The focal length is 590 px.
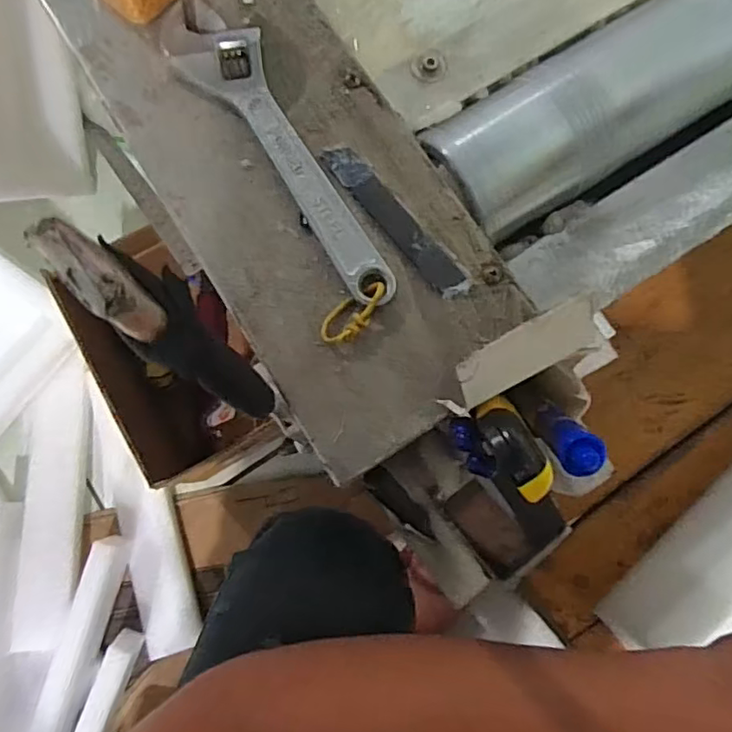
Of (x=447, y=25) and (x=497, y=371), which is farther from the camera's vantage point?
(x=447, y=25)

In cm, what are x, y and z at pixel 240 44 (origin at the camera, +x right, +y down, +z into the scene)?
(-6.6, -16.8, 29.6)

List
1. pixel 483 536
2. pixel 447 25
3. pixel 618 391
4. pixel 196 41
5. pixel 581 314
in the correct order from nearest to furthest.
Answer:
pixel 581 314 < pixel 196 41 < pixel 447 25 < pixel 618 391 < pixel 483 536

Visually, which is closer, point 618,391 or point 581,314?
point 581,314

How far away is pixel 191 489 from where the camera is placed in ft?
3.00

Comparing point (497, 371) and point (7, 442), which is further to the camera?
point (7, 442)

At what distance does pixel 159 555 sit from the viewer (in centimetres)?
86.8

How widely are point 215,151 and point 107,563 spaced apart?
68.9cm

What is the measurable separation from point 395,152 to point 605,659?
0.920ft

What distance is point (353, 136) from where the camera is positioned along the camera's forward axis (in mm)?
303

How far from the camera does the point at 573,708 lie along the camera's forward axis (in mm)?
296

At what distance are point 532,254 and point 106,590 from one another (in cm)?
76.1

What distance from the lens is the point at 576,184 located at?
338 mm

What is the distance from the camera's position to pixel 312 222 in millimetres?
291

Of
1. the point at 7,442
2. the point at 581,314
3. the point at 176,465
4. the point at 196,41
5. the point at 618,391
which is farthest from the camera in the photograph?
the point at 7,442

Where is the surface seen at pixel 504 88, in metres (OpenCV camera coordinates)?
(0.079, -0.161, 0.333)

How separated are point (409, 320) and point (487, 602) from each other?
23.91 inches

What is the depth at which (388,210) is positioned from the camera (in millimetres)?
298

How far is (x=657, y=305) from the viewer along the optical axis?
610 mm

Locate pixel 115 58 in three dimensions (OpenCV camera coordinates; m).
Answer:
(-0.138, -0.170, 0.311)

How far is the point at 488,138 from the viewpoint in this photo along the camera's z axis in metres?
0.32

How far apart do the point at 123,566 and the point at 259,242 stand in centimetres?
72.4

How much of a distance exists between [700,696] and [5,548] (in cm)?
82.4
